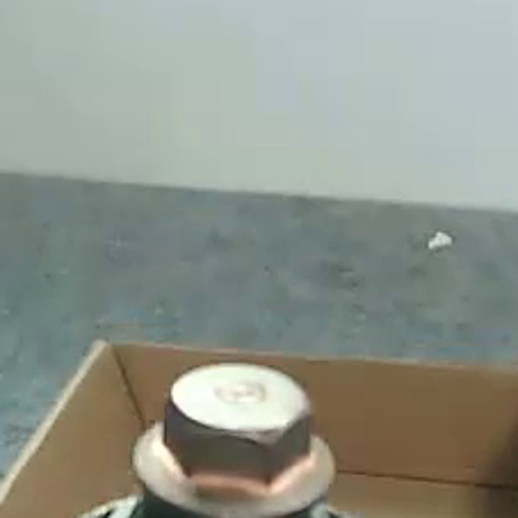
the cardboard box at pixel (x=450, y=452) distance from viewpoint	326 mm.
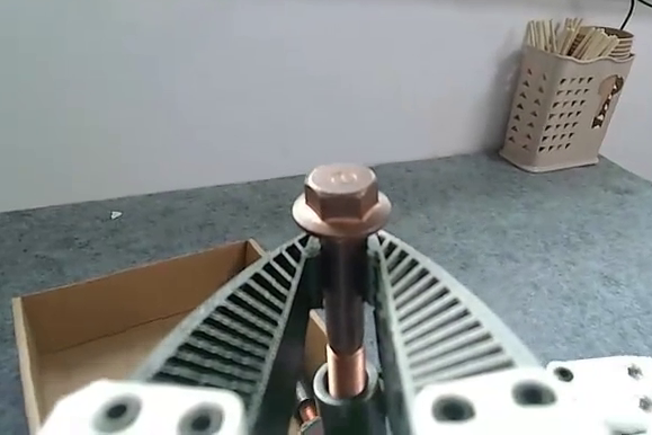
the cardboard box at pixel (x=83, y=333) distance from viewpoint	327 mm.
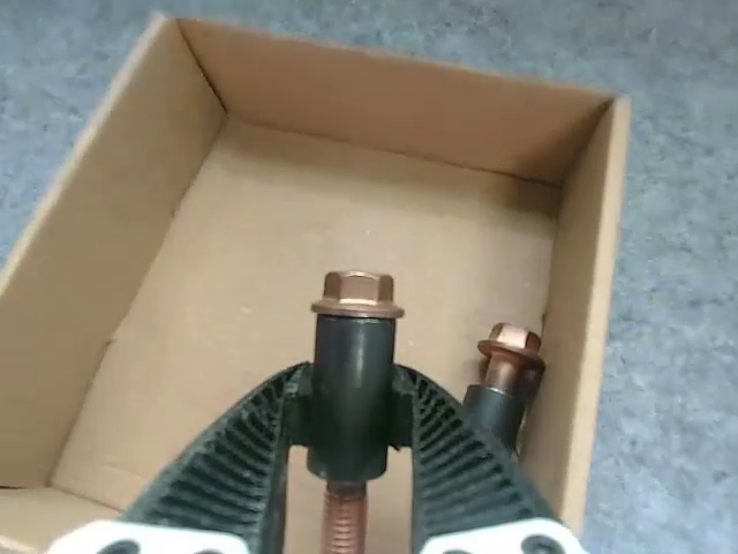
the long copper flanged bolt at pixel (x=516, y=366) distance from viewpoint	158 mm.
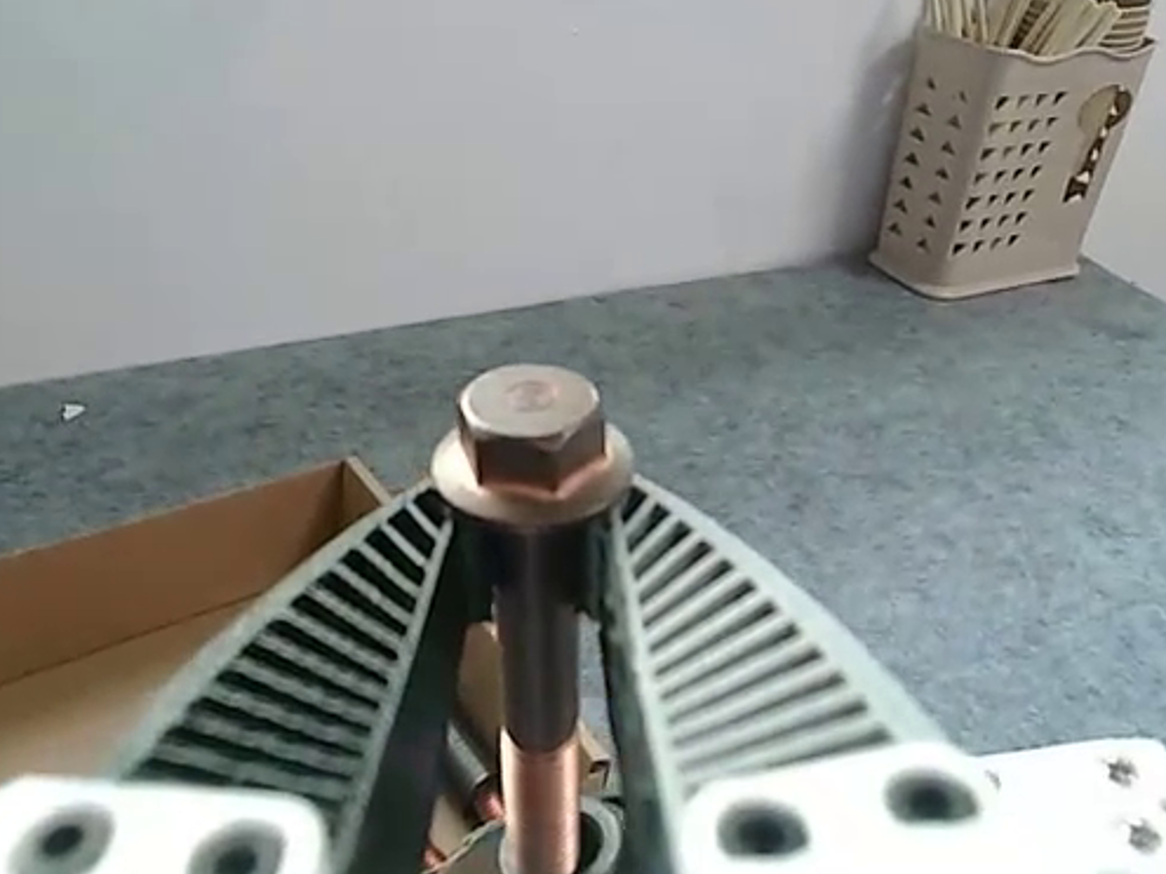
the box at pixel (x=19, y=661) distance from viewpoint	330 mm.
